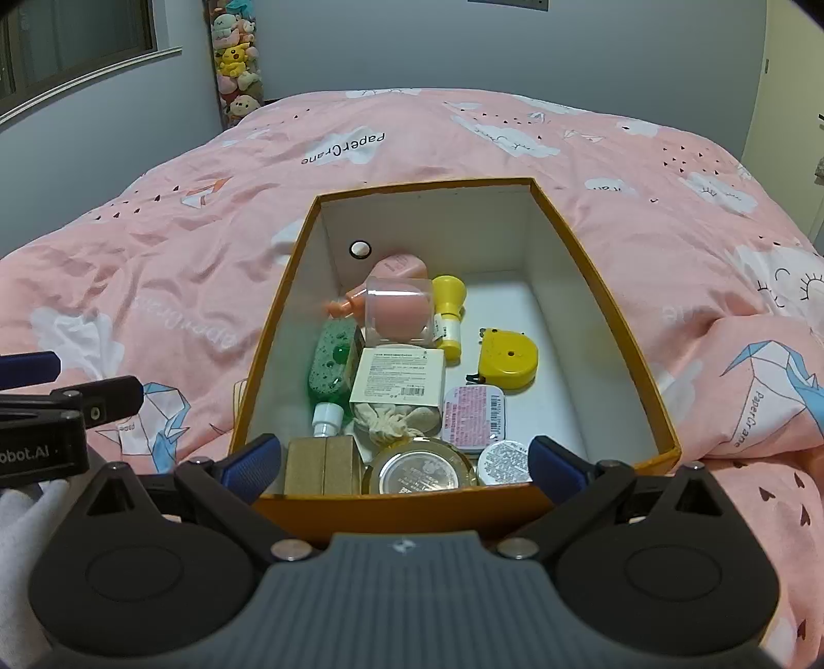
Q1. Would a line sliding down from the top of the photo reach the cork block at 322,466 before the pink ball?
A1. no

Q2. A curtain drawn across the picture starting from the left side would cover which first, the yellow tape measure or the green spray bottle at 332,363?
A2. the green spray bottle

Q3. Suppose someone mistakenly exchanged the positions of the cork block at 322,466 and the yellow tape measure. Would the cork block at 322,466 end up on the left or right of the yellow tape measure from this camera's view?
A3. right

